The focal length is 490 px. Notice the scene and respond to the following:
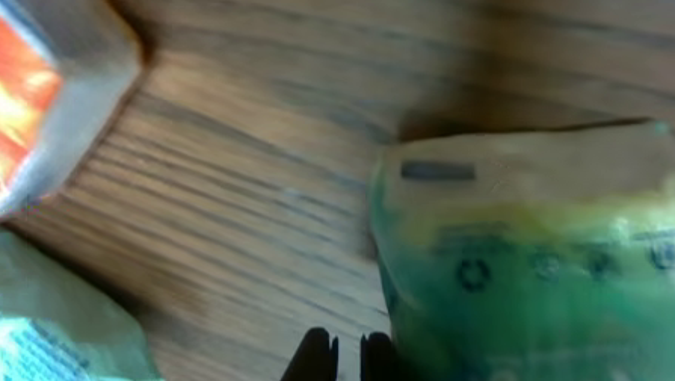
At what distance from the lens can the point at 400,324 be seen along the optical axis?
0.079 m

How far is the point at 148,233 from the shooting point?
12.5 centimetres

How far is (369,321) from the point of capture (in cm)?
11.8

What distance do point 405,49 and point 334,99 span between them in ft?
0.056

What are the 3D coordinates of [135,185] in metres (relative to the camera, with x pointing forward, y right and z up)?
(0.120, -0.048, 0.001)

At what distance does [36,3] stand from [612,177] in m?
0.098

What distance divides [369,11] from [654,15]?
4.7 cm

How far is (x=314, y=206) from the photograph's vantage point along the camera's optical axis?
108 millimetres

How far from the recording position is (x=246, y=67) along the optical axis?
0.099 metres

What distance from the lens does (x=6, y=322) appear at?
0.374 ft

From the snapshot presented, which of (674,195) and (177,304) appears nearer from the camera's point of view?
(674,195)

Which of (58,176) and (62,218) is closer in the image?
(58,176)

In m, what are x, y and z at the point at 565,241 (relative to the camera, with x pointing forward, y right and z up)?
(0.067, 0.032, -0.007)

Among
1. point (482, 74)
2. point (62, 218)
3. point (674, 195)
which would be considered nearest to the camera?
point (674, 195)

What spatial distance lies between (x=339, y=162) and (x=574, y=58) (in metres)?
0.048

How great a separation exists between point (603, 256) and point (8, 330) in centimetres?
12.3

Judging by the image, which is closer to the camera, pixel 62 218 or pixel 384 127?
pixel 384 127

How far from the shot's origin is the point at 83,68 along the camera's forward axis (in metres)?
0.085

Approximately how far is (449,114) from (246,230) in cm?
5.4

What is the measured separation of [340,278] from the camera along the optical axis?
0.376 feet

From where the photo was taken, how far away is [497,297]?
69 mm

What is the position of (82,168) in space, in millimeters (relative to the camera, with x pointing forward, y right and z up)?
(122, -62, 5)

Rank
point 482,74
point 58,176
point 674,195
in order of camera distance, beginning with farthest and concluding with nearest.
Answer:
1. point 58,176
2. point 482,74
3. point 674,195
